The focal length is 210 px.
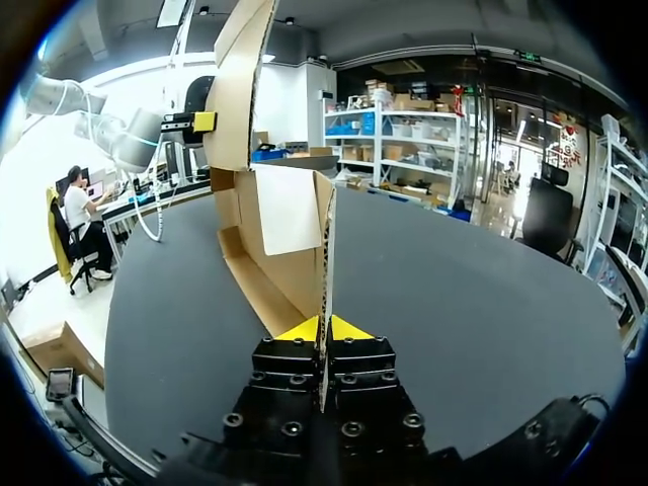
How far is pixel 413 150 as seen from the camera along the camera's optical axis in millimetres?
2527

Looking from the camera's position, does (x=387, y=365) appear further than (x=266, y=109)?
No

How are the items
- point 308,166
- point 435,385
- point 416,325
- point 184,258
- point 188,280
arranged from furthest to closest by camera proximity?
point 308,166 → point 184,258 → point 188,280 → point 416,325 → point 435,385

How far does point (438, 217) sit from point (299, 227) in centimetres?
47.0

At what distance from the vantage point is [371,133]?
274.5 cm

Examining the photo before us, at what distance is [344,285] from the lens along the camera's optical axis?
0.246 meters

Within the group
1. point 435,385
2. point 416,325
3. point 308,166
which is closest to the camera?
point 435,385

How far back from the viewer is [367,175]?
126.71 inches

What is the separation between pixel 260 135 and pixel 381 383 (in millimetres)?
3639

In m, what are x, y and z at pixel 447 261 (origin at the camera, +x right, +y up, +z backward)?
(0.184, -0.028, -0.288)

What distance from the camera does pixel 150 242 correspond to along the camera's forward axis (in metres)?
0.348

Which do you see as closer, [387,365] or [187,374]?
[387,365]

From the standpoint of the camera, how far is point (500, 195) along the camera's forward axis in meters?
3.563

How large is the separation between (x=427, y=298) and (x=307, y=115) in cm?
379.3

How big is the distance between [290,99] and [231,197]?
12.569 feet

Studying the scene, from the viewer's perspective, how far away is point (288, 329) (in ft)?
0.595

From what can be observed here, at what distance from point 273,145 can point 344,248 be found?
2362 mm

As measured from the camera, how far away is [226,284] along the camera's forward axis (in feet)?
0.798

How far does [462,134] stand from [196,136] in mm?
2655

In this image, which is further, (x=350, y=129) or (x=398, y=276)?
(x=350, y=129)

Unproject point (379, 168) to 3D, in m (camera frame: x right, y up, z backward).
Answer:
(0.756, 1.067, -2.862)

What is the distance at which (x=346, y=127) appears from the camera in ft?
10.157

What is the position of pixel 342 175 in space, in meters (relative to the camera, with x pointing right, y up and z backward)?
(0.282, 1.160, -3.540)
